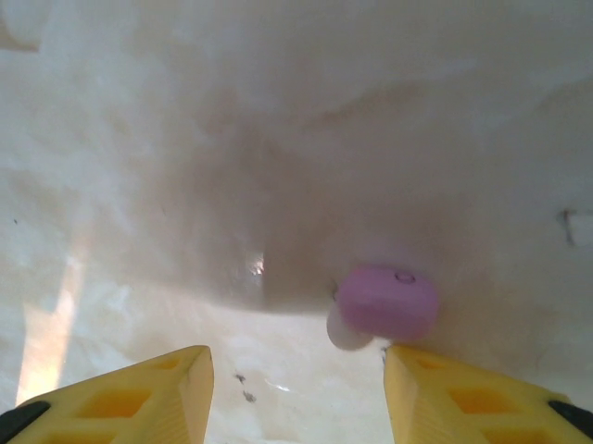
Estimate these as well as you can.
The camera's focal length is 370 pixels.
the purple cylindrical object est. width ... 0.016 m
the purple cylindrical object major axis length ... 0.023 m
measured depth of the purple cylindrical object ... 0.080 m
